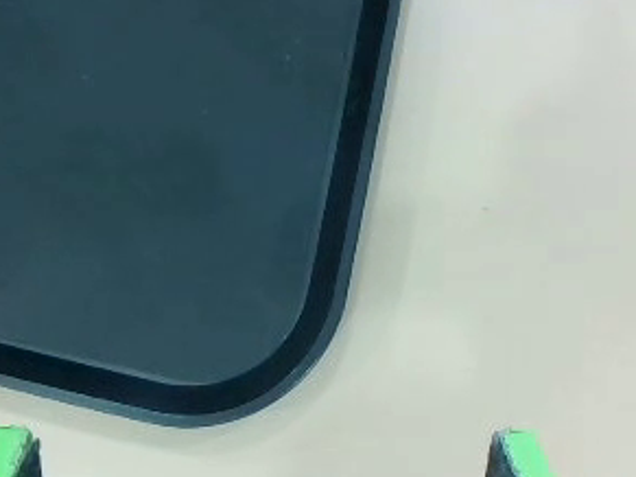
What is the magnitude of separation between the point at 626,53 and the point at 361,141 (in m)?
0.12

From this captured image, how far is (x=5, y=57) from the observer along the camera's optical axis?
11.95 inches

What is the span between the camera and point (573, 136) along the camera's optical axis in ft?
1.02

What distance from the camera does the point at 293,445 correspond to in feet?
0.97

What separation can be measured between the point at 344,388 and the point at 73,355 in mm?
105

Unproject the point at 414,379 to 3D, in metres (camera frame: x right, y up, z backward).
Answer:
(0.037, -0.054, -0.300)

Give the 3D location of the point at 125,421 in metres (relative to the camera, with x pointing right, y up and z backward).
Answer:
(-0.074, -0.071, -0.295)

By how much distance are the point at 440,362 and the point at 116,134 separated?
15.4 centimetres

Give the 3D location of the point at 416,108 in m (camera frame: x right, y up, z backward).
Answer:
(0.039, 0.051, -0.310)

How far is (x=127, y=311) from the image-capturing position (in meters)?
0.29

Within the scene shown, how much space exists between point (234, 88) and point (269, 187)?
0.04m

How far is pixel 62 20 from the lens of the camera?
1.003ft

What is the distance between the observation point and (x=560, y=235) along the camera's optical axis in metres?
0.31

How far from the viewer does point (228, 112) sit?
0.995 feet

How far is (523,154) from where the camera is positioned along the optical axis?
0.31 meters

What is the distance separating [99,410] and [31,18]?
0.530 feet

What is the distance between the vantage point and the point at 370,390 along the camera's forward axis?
299 mm

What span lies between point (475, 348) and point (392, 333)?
0.03 metres
